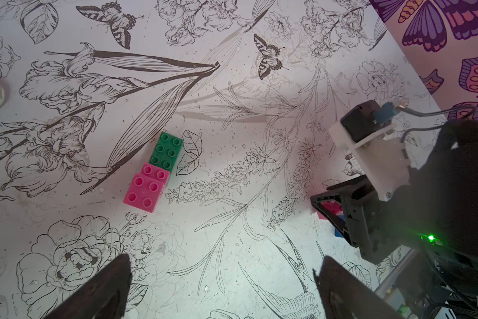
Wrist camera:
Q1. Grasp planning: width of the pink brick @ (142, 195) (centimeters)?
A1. Roughly 3.2 cm.

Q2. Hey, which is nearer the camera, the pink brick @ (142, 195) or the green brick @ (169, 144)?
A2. The pink brick.

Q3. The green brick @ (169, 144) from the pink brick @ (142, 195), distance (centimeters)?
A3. Roughly 7.8 cm.

